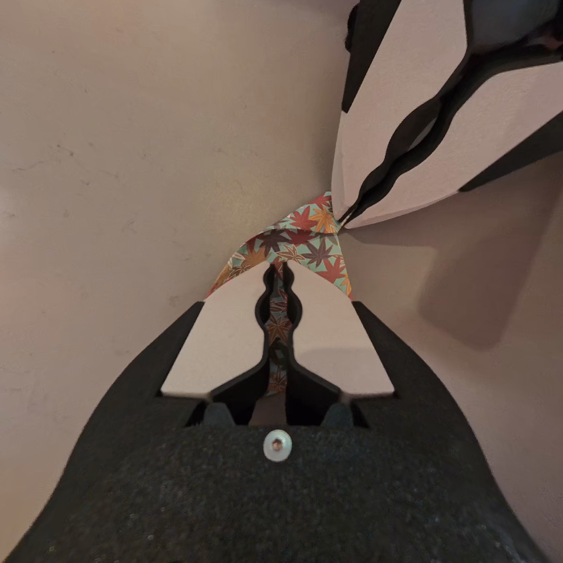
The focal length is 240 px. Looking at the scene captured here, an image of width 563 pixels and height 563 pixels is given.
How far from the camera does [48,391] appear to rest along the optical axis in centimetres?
14.8

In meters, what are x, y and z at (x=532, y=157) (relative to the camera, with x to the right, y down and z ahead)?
(0.089, -0.044, 0.084)

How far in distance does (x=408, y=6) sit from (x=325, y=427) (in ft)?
0.40

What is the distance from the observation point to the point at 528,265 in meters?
0.14

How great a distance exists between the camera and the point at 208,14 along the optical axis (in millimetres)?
159

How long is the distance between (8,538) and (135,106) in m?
0.28

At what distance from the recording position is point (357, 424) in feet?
0.20

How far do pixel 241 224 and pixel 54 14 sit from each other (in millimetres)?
199

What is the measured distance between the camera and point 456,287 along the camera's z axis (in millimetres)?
141

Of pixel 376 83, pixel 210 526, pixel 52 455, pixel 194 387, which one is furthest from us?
pixel 52 455

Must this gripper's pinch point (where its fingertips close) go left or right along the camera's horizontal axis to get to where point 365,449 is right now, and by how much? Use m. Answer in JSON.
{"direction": "right", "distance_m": 0.018}

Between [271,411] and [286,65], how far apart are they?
219mm

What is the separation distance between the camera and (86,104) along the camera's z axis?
0.16 m

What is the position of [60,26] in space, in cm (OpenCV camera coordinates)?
(-15.2, -17.6, 16.3)

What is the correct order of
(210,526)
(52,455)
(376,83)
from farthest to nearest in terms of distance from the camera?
1. (52,455)
2. (376,83)
3. (210,526)

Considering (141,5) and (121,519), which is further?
(141,5)

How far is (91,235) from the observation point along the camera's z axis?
153 mm

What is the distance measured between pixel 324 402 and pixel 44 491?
0.646 feet

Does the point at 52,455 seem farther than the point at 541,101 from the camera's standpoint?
Yes

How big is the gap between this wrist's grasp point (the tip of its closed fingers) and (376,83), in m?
0.09

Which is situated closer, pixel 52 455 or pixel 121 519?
pixel 121 519

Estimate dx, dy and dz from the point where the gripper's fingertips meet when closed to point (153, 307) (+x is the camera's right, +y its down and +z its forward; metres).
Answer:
(-0.079, 0.026, 0.005)

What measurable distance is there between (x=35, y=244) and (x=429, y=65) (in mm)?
228

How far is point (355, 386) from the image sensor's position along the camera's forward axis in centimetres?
6.4

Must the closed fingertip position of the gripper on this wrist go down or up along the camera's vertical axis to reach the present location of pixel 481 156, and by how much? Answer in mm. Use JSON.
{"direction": "up", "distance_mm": 38}

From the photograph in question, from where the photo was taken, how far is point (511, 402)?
5.33 inches

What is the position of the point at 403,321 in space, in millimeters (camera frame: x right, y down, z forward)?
(73, 24, 141)
